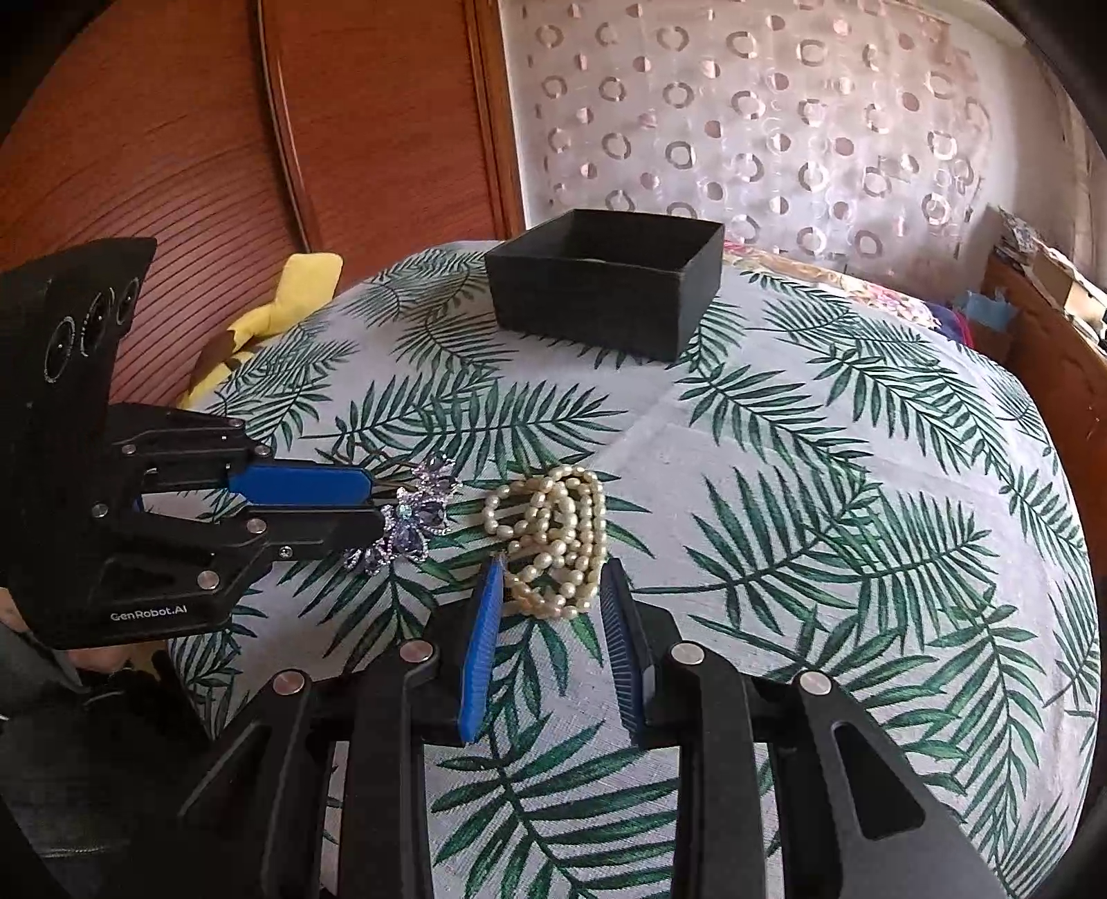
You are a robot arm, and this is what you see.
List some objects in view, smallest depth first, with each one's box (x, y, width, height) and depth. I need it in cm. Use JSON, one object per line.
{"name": "pearl necklace", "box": [482, 464, 126, 156], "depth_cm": 15.9}
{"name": "black box", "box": [485, 209, 239, 153], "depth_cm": 20.7}
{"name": "yellow plush toy", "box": [178, 252, 164, 156], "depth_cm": 56.5}

